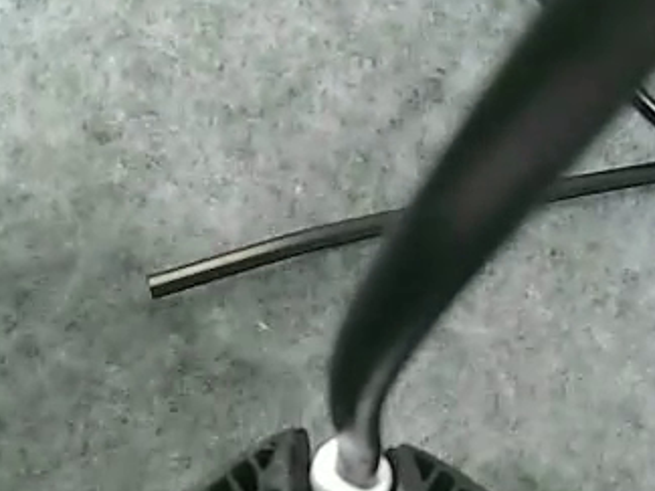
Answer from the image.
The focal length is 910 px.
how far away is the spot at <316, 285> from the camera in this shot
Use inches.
7.4 inches
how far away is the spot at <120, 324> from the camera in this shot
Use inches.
7.3 inches
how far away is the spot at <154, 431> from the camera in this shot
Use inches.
7.0 inches
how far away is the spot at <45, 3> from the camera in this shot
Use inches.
8.4 inches
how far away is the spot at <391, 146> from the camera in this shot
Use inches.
7.9 inches
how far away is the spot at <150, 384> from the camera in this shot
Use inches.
7.1 inches
